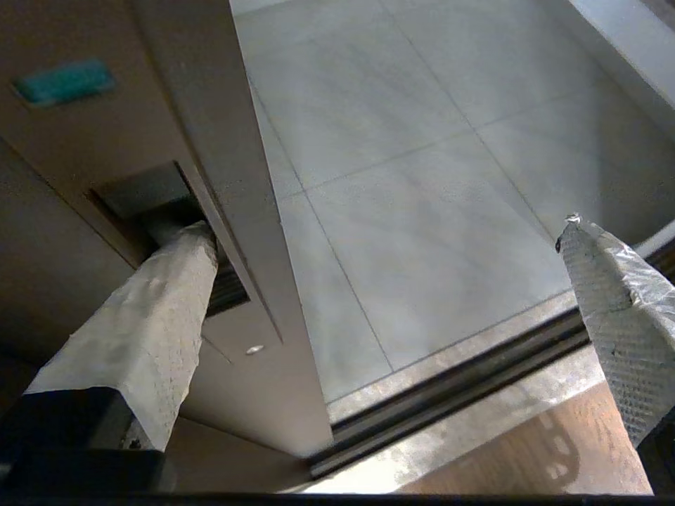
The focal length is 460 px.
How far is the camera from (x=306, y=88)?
158.7 cm

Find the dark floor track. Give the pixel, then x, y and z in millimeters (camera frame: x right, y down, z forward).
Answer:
(483, 372), at (382, 313, 1191)

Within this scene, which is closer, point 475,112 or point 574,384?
point 574,384

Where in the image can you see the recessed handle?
[145, 200]

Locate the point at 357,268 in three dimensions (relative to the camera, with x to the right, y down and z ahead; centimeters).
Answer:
(5.5, 4.5, 129.6)

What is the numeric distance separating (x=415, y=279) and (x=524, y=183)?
20.05 inches

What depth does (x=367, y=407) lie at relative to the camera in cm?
112.3

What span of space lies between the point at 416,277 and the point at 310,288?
30.2 cm

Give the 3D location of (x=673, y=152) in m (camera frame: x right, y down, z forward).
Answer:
(1.137, -0.340, 1.517)

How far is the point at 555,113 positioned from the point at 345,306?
102.9 cm

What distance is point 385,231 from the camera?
1.354 meters

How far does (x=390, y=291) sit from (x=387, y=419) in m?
0.338

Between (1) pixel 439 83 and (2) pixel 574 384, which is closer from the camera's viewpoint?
(2) pixel 574 384

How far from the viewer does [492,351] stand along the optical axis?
4.052 ft

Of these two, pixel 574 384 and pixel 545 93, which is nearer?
pixel 574 384

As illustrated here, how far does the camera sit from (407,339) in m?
1.215

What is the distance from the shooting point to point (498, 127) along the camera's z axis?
5.082 feet

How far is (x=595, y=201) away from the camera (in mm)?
1441

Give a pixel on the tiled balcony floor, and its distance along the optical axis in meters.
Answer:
[433,175], 1.455 meters

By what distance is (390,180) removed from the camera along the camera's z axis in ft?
4.711
